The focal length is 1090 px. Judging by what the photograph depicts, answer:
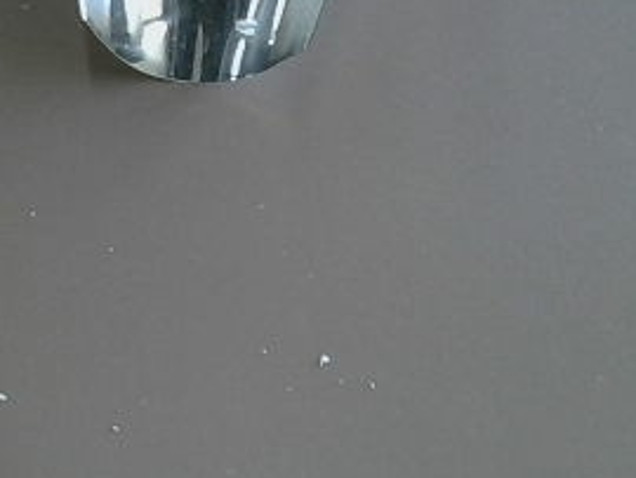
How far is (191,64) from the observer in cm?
32.4

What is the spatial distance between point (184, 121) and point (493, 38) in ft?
0.325

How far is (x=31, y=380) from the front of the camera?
0.332 meters

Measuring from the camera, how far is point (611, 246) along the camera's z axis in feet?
1.186

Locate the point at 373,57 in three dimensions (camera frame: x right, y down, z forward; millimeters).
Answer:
(17, -56, 346)

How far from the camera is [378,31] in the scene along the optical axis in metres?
0.346

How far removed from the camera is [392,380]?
0.351 metres

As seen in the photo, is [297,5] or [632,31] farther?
[632,31]

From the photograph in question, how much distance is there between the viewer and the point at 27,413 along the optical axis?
1.089 feet

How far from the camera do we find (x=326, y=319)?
0.347 metres

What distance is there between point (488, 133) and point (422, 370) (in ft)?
0.254

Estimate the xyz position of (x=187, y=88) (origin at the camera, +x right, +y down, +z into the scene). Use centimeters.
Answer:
(-4.0, -4.7, 33.6)

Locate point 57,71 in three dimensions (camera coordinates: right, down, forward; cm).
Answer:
(-8.0, -5.2, 32.9)

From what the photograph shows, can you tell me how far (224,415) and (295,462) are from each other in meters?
0.027

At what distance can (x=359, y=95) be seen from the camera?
0.346 m

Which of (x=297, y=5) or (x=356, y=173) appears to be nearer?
(x=297, y=5)

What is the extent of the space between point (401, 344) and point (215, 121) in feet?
0.301

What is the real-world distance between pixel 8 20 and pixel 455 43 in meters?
0.138

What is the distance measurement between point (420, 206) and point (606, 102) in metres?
0.066

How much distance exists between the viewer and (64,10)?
1.079 feet

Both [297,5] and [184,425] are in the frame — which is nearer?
[297,5]
